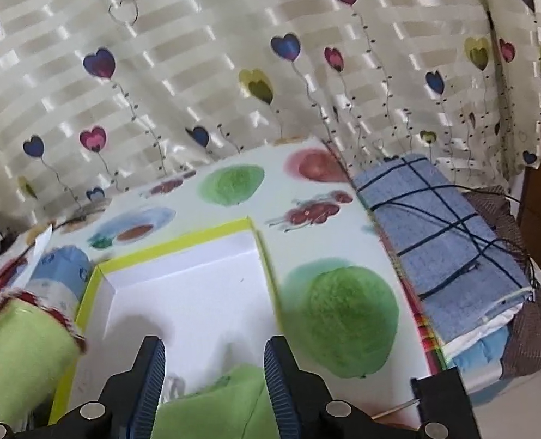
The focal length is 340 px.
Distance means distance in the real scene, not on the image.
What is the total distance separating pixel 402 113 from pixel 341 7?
234 millimetres

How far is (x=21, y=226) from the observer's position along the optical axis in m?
0.58

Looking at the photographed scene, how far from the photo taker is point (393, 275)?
23.5cm

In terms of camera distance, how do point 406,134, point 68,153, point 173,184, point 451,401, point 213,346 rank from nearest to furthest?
point 451,401 < point 213,346 < point 173,184 < point 68,153 < point 406,134

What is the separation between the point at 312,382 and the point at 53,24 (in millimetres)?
660

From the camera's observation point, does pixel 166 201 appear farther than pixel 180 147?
No

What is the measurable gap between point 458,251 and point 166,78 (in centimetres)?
55.0

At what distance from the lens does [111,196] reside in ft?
1.62

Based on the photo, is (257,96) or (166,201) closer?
(166,201)

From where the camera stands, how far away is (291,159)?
0.42 metres

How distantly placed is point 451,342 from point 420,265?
12.8 cm

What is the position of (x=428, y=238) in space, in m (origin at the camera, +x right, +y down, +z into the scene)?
(0.257, 0.023, 0.500)

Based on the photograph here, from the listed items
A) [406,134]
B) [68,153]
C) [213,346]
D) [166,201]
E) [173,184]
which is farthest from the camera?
[406,134]

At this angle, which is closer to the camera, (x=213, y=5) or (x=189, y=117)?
(x=213, y=5)

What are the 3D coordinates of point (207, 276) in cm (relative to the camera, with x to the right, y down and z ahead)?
(-5.3, 4.8, 27.8)

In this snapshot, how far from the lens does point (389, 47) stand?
0.54 meters

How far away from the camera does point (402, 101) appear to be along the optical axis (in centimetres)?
60.2

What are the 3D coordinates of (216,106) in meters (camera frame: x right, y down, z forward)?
(-0.090, -0.203, 0.571)

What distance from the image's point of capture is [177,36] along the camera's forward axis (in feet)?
1.60

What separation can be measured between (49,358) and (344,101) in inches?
23.34

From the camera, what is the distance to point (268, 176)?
397mm

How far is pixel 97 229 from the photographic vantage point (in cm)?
41.8

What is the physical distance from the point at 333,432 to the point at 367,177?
0.59m
